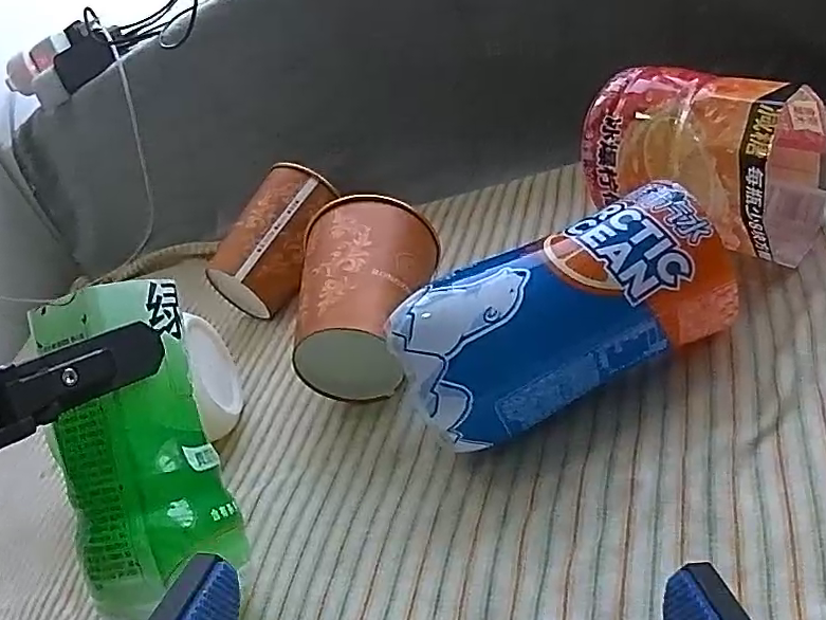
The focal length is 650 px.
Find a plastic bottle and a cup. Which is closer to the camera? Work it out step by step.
Plastic bottle: pixel (139, 465), depth ≈ 19.6 cm
Cup: pixel (374, 250), depth ≈ 29.6 cm
Depths: 19.6 < 29.6
Closer: plastic bottle
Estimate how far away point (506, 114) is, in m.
0.43
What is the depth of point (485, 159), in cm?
46.3
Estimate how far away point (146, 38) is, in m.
0.48
